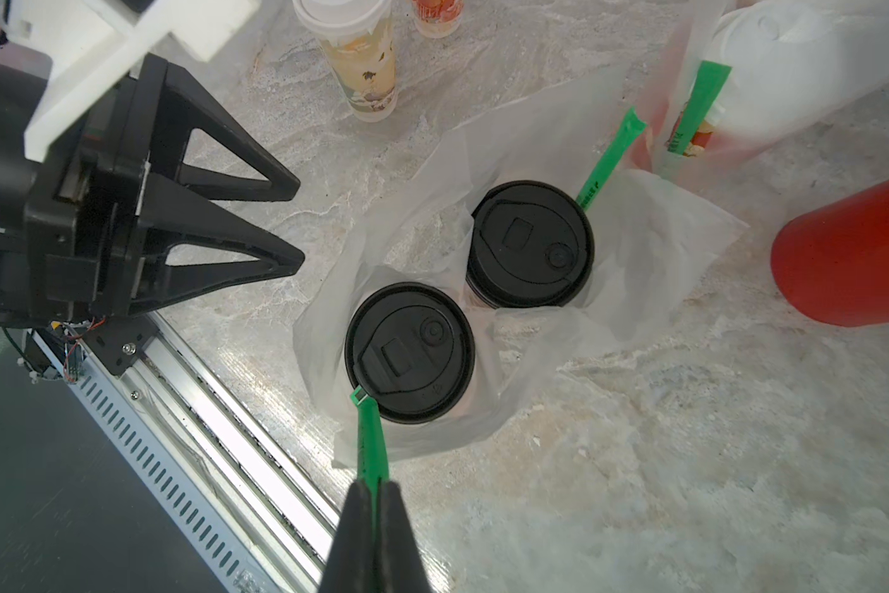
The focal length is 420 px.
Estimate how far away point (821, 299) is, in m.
0.38
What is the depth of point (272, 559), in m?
0.43
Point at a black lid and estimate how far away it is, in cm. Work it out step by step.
Pixel: (407, 351)
Opposite edges: (363, 302), (457, 399)
Size in pixels = sqrt((457 - 363)^2 + (399 - 302)^2) = 135 px
True size: about 8.7 cm
Distance = focal length * true size / size in pixels = 420 * 8.7 / 135 = 27.1 cm
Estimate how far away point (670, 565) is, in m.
0.39
